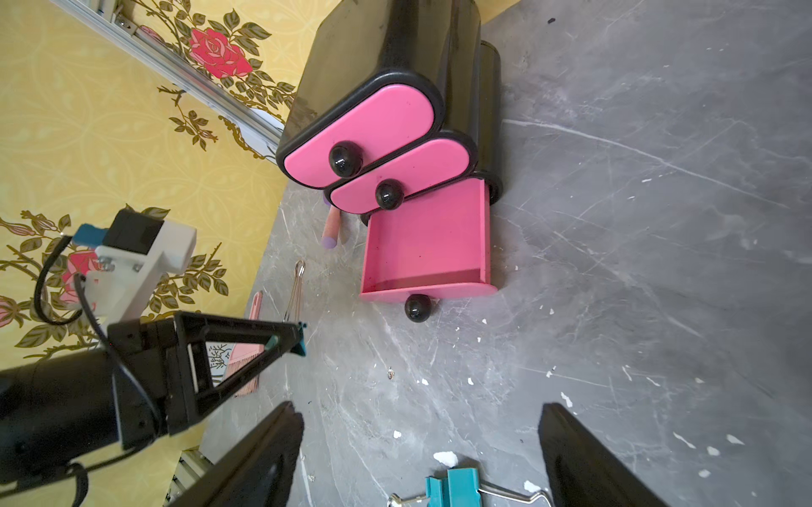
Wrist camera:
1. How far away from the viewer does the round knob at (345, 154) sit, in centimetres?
25.3 centimetres
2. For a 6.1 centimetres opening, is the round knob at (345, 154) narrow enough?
yes
